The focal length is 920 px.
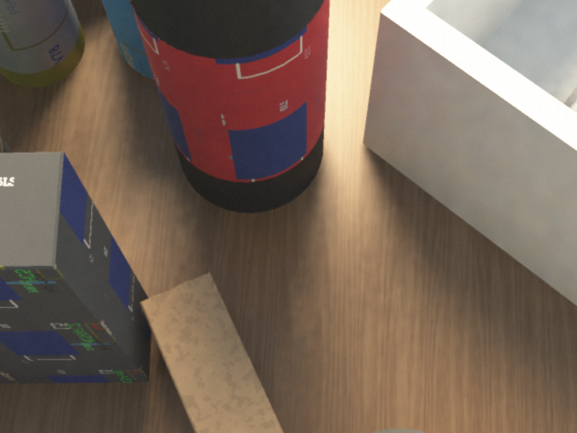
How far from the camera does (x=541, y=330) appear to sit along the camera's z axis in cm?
44.1

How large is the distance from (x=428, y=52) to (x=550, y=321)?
0.511ft

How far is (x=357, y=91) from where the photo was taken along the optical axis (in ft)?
1.605

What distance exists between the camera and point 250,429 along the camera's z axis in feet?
1.240

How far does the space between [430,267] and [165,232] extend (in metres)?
0.134

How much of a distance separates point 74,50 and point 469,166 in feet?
0.720

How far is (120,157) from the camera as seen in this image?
0.478 metres

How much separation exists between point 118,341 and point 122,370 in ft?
0.165

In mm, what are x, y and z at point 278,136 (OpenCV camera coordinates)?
(-5, -34, 392)

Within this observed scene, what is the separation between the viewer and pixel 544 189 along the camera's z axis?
0.382 m

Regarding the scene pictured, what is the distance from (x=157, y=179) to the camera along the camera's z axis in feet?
1.552

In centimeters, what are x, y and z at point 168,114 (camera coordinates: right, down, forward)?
(-5.3, -4.5, 40.1)

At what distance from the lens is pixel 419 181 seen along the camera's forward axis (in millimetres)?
464

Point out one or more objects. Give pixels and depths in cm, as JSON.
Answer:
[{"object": "box", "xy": [12, 273], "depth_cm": 27.4}]

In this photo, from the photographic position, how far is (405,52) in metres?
0.377
